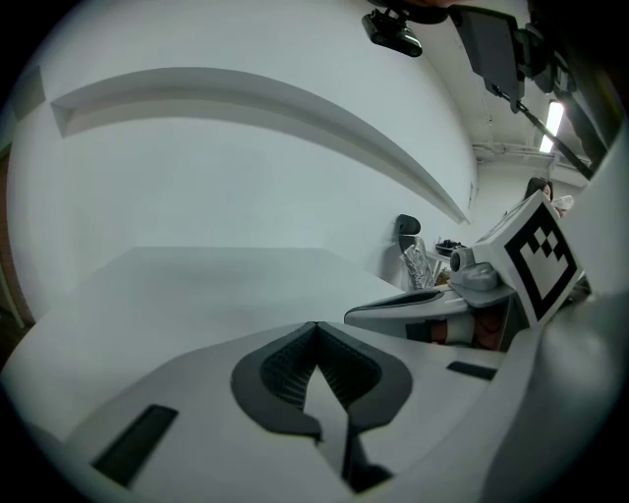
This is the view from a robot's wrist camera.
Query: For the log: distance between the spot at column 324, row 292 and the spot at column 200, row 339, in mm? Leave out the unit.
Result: 321
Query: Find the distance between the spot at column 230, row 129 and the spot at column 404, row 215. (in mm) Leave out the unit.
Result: 1336
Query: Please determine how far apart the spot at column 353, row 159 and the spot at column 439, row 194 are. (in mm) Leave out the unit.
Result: 1364
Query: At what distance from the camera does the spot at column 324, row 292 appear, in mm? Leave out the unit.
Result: 421
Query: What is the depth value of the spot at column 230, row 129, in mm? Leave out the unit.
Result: 481
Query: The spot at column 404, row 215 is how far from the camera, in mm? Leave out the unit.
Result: 1145
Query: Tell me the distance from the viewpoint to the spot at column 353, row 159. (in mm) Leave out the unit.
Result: 789
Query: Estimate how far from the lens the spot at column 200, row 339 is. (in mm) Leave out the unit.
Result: 192
